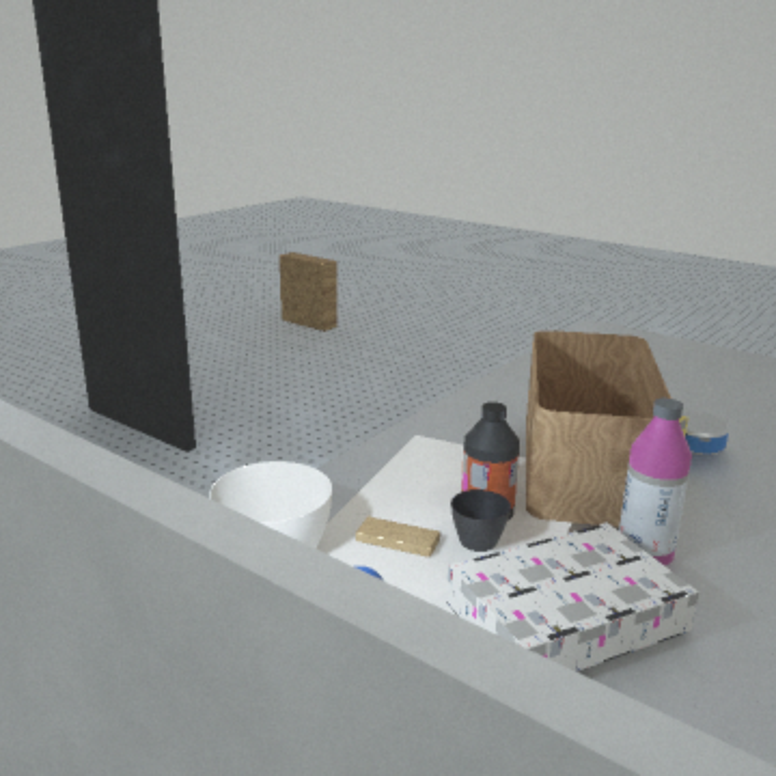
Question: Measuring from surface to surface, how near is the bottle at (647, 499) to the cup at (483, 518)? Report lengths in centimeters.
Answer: 12.8

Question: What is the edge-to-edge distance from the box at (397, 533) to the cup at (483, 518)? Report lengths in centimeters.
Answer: 1.8

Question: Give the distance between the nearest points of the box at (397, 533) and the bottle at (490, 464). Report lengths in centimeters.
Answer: 6.1

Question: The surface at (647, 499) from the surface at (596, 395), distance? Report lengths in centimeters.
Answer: 38.6

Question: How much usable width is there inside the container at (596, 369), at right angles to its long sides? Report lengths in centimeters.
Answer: 15.9

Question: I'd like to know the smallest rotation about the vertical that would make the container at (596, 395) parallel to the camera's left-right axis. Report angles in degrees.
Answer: 81

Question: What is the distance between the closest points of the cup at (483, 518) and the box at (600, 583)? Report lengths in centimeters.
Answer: 5.3

